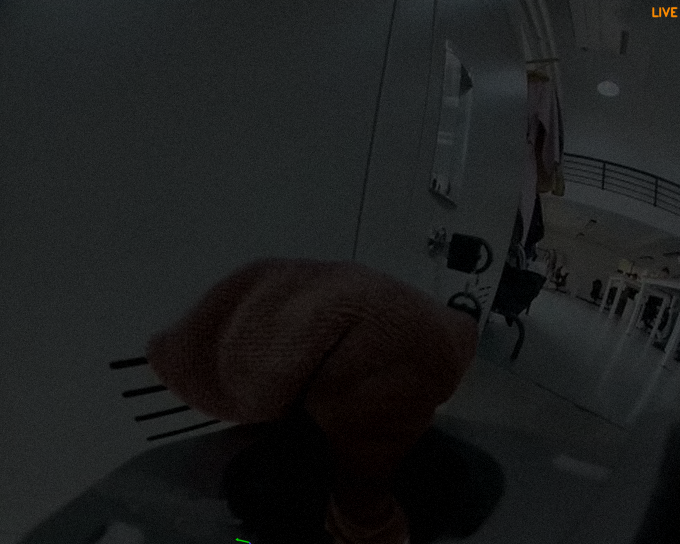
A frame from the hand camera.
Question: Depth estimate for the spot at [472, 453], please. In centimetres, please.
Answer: 4.0 centimetres

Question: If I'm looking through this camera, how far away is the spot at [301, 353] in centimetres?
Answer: 6.4 centimetres

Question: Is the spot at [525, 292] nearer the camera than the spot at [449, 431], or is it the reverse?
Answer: the spot at [449, 431]

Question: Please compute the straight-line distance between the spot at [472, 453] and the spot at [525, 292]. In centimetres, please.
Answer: 92.2 centimetres

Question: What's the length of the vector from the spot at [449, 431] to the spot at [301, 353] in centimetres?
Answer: 5.7 centimetres

